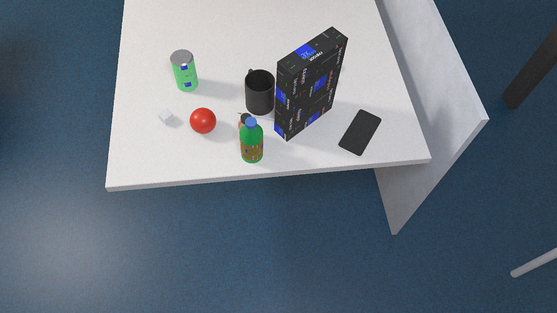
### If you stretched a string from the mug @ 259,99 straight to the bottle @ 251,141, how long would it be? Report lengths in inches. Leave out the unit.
6.7

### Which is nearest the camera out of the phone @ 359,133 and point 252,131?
point 252,131

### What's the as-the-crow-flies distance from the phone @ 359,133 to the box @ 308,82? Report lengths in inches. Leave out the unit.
10.6

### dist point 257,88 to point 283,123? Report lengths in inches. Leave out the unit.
7.2

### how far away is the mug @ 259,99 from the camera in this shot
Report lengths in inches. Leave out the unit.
45.8

